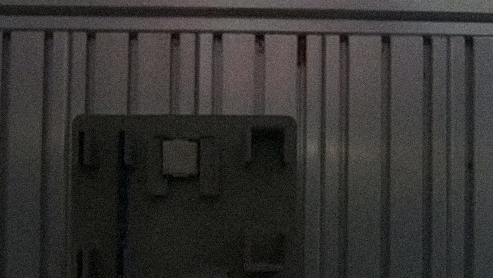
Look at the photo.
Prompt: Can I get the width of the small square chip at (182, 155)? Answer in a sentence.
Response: Edge to edge, the small square chip at (182, 155) spans 1.2 in.

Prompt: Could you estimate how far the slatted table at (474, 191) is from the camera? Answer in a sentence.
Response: The depth of the slatted table at (474, 191) is 19.7 in.

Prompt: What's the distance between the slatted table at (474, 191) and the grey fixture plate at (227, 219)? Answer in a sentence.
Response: Taking depth into account, the slatted table at (474, 191) and the grey fixture plate at (227, 219) are 9.3 in apart.

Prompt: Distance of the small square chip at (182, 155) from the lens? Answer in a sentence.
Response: The camera is separated from the small square chip at (182, 155) by 18.9 in.

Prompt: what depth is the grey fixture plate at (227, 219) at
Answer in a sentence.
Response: The estimated depth of the grey fixture plate at (227, 219) from the camera is 19.2 in.

